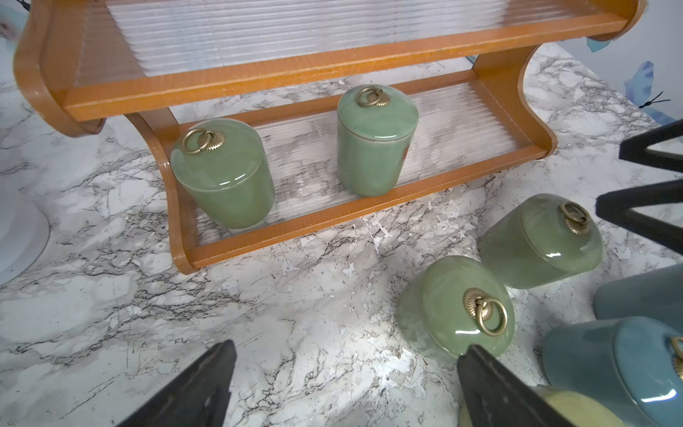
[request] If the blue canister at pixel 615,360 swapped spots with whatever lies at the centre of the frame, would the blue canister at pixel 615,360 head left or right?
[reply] Left.
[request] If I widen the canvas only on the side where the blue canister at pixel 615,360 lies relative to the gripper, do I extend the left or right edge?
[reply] Right.
